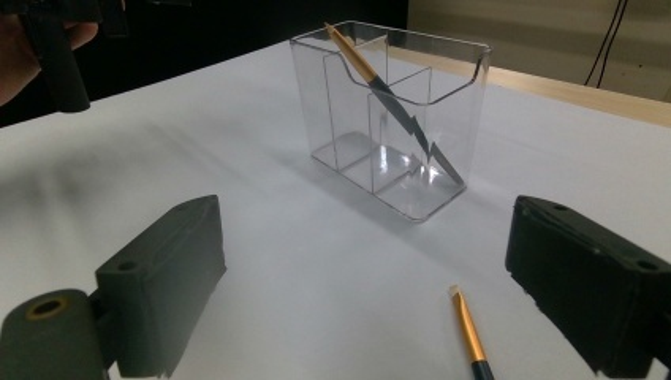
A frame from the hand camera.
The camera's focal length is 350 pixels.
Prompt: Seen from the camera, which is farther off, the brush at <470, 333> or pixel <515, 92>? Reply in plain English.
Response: Pixel <515, 92> sits farther back.

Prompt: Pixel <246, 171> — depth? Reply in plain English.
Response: Its depth is about 11.8 in.

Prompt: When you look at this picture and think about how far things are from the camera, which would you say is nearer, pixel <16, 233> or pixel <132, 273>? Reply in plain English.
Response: That's pixel <132, 273>.

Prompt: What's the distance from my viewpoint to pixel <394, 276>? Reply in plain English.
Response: 7.8 in or so.

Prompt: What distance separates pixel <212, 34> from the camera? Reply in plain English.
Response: Roughly 33.9 in from the viewpoint.

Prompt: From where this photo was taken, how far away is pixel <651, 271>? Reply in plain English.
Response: It's about 2.4 in away.

